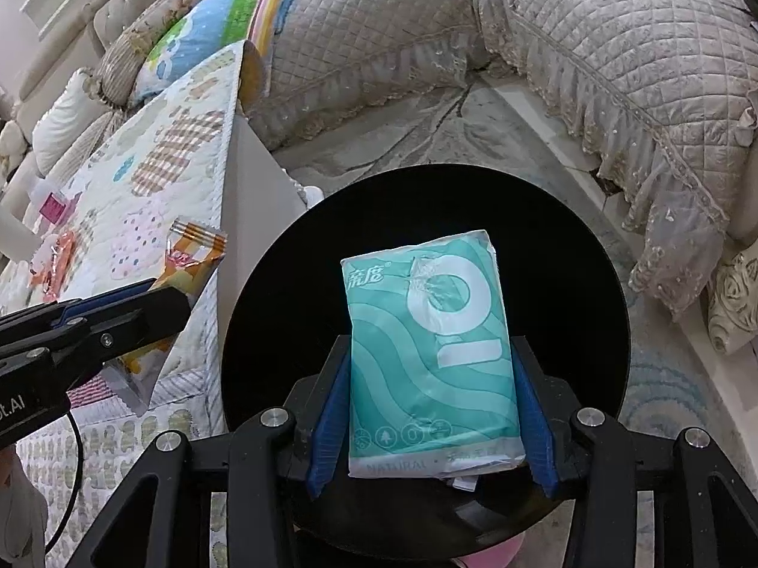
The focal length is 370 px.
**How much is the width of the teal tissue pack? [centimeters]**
4.7

